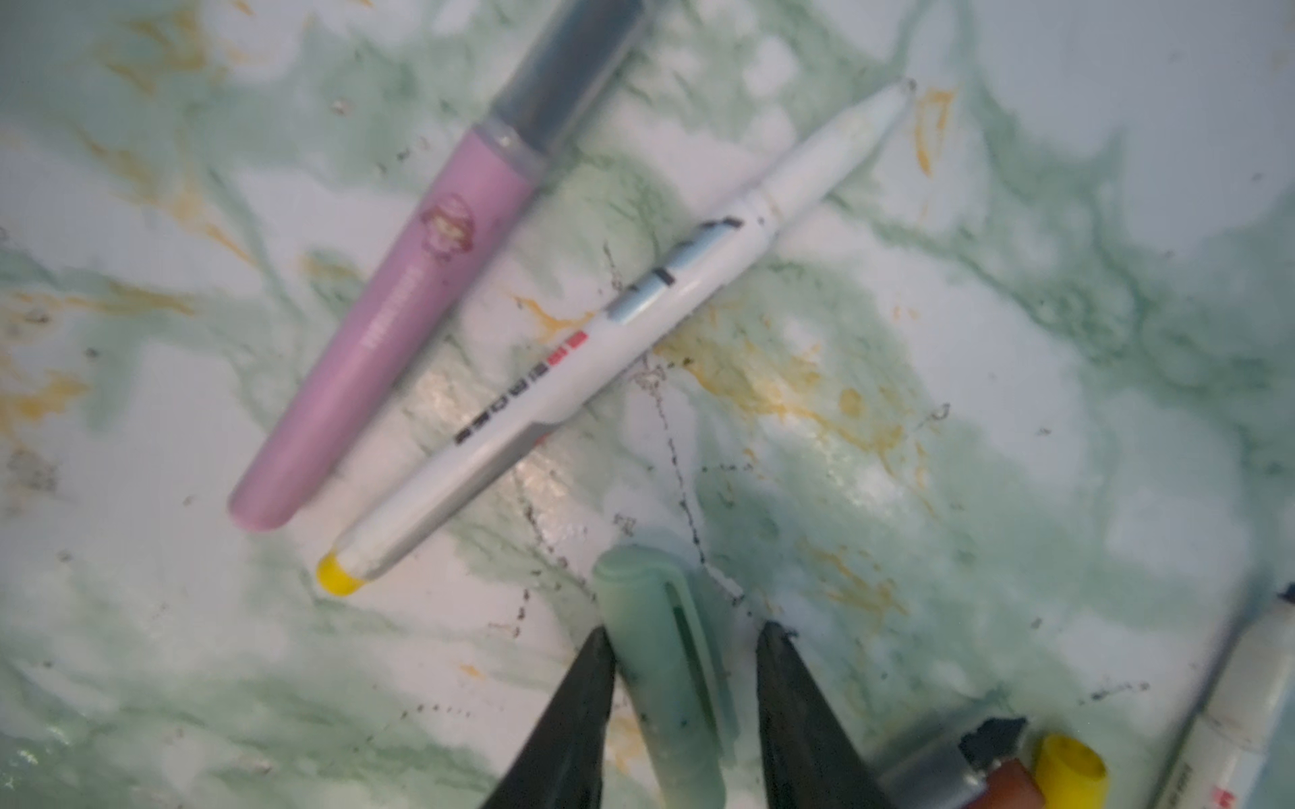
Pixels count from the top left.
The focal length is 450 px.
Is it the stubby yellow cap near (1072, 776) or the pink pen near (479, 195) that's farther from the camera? the stubby yellow cap
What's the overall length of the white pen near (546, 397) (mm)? 131 millimeters
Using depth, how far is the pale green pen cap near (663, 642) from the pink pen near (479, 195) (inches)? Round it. 3 inches
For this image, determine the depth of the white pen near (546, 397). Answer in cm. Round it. 8 centimeters
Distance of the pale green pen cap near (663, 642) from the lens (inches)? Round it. 3 inches
